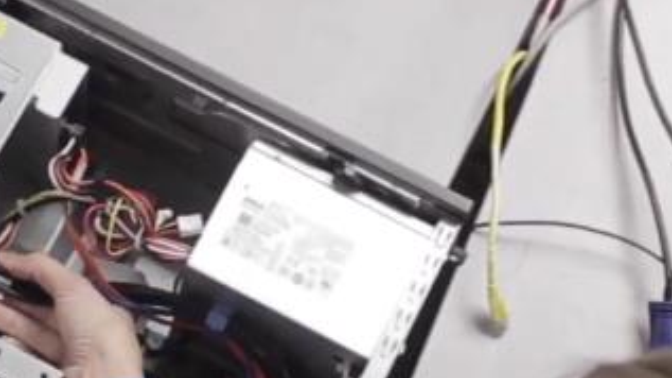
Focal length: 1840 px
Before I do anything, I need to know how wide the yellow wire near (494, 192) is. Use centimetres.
0.6cm
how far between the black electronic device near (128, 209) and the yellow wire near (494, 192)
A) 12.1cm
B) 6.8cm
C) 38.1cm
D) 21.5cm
D)
